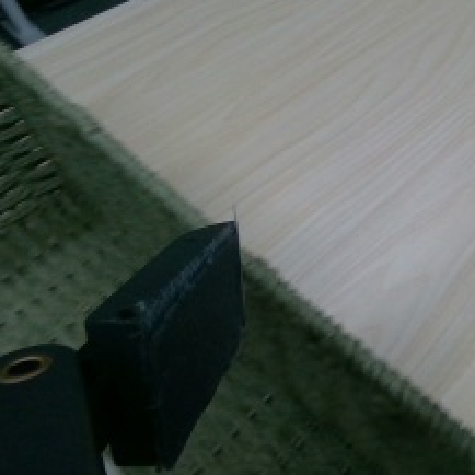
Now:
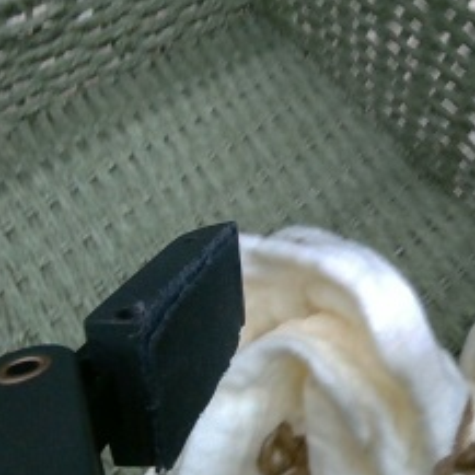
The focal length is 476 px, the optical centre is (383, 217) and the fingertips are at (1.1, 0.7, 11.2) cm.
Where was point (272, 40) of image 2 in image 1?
[90, 219]
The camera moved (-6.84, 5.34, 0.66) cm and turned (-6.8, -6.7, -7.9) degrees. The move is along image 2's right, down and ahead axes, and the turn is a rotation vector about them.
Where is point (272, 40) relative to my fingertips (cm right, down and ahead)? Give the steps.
Same point in image 1: (90, 219)
Lens distortion: small
Corrected for the turn = (90, 219) rotated by (6.8, 6.7, 7.9) degrees = (165, 129)
Parallax in x = 165 - 272 = -107 px
Pixels from centre = 165 - 383 = -218 px
Depth = (focal length * move right - pixels from centre * move ahead) / parallax = (476 * (-6.84) - (-218) * 0.66) / (-107) = (-3255.84 - (-143.88)) / (-107) = -3111.96 / (-107) = 29.1 cm
Right of the camera = (x - centre x) * depth / focal length = (272 - 383) * 29.1 / 476 = -6.8 cm
Down from the camera = (y - centre y) * depth / focal length = (40 - 217) * 29.1 / 476 = -10.8 cm
Offset = (right, down, depth) - fingertips = (-6.8, -10.8, 29.1) - (1.1, 0.7, 11.2) = (-7.9, -11.5, 17.9) cm
Between the fingers? no
